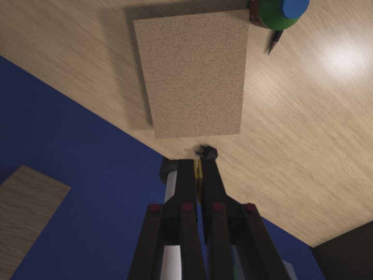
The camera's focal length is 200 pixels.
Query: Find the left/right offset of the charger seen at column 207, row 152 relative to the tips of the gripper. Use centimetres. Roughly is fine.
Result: right: 5 centimetres
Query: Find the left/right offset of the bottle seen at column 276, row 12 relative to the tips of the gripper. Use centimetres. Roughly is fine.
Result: right: 11 centimetres
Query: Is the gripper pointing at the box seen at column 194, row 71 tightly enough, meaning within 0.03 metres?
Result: yes
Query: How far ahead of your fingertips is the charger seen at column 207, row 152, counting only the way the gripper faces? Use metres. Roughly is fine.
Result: ~0.28 metres
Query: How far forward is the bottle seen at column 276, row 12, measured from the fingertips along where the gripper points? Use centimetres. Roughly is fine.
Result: ~20 centimetres
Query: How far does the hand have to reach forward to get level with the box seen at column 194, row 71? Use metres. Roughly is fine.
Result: ~0.26 metres
